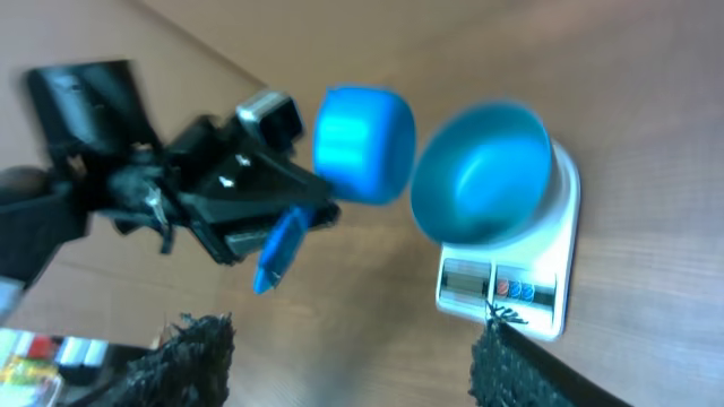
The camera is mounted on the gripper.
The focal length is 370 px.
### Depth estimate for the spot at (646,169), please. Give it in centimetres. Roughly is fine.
36 centimetres

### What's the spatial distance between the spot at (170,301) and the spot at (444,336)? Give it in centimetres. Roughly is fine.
76 centimetres

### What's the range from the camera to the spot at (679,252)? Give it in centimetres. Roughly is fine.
32 centimetres

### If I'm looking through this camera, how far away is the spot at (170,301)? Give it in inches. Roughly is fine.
37 inches

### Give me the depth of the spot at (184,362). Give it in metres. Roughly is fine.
0.07 metres

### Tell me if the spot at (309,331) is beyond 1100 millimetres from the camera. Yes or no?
no

